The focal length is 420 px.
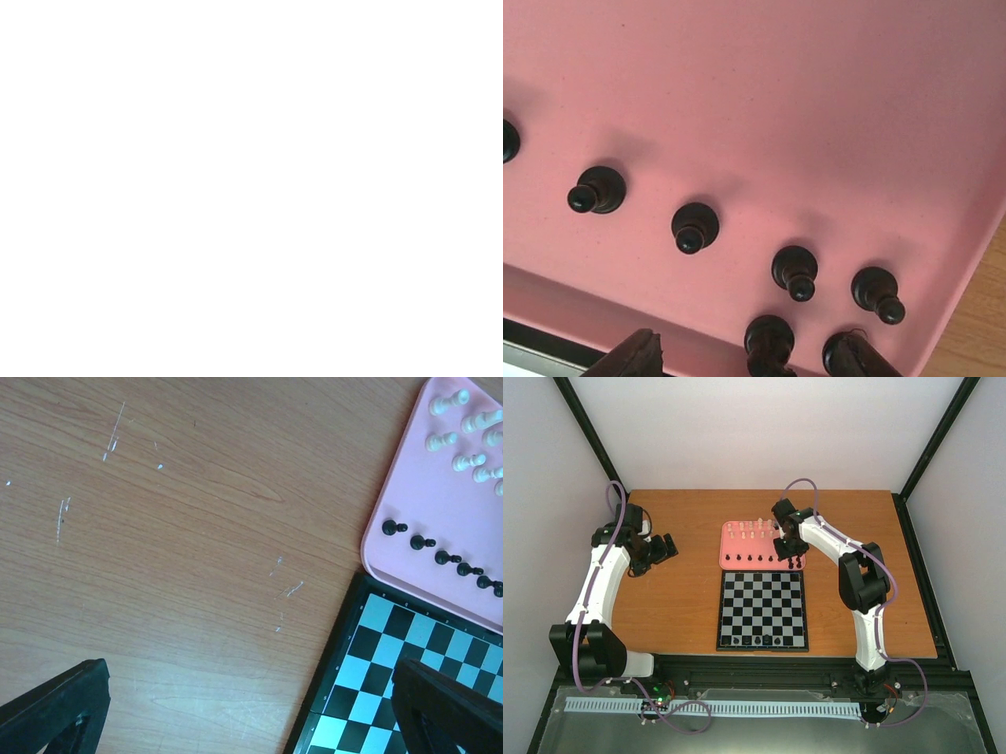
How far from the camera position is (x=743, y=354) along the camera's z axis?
0.483ft

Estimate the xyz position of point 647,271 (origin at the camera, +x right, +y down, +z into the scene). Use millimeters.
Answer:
(-37, 29, 143)

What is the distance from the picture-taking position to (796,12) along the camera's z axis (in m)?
0.132

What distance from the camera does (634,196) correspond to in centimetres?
13.8

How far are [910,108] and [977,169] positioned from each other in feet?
0.104

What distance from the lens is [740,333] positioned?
14.7 cm

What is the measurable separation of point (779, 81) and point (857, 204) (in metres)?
0.048

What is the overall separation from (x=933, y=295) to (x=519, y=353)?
14.1 cm

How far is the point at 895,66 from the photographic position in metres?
0.135

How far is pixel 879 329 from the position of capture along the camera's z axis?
148mm

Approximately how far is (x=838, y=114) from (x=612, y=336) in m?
0.106

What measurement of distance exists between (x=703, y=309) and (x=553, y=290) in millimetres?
53

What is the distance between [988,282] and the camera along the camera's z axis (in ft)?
0.492

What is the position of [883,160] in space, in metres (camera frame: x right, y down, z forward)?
(0.043, -0.009, 0.139)

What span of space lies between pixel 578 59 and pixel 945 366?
170mm

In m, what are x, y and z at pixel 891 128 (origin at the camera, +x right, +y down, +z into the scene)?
(0.045, -0.020, 0.138)

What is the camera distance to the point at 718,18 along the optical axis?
0.430 feet

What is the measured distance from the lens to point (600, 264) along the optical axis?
0.142 meters
